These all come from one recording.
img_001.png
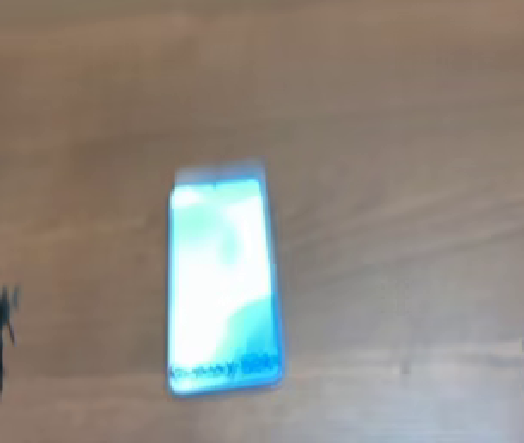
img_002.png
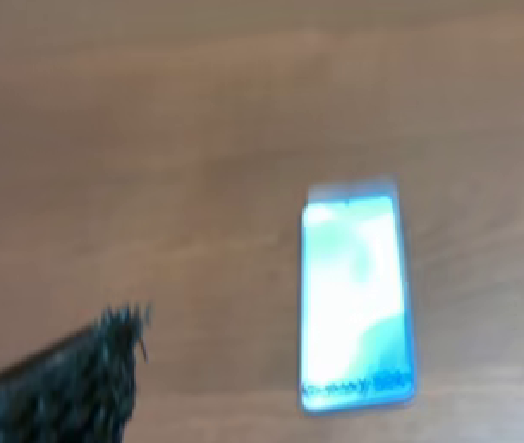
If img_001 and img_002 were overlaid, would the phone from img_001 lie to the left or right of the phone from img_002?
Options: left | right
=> left
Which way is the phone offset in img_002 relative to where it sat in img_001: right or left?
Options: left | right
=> right
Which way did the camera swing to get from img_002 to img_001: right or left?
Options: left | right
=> right
